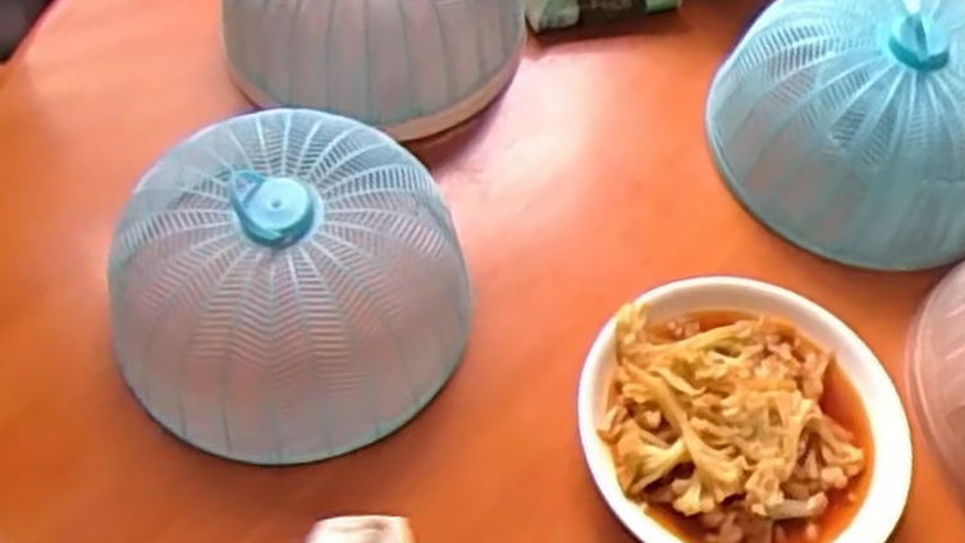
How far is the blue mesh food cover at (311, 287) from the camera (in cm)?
64.3
